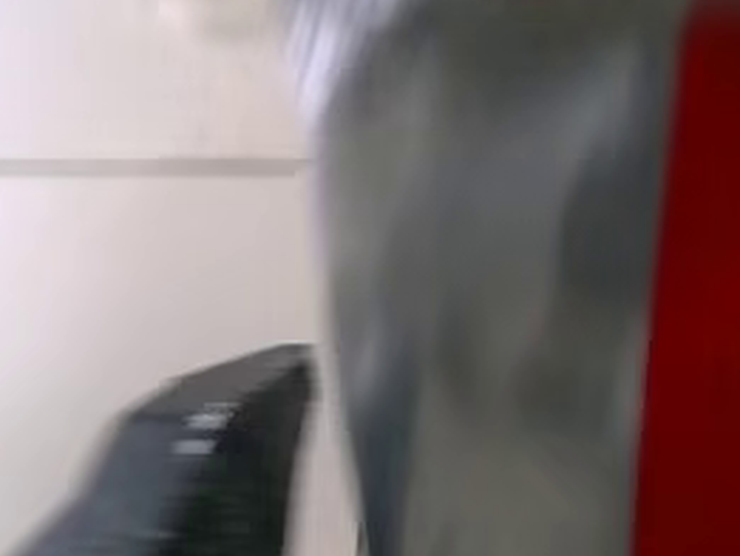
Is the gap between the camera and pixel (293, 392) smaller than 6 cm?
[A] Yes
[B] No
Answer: B
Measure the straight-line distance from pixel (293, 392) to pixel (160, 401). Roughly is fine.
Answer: 1 cm
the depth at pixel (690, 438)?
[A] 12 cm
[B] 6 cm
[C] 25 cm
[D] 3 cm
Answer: B
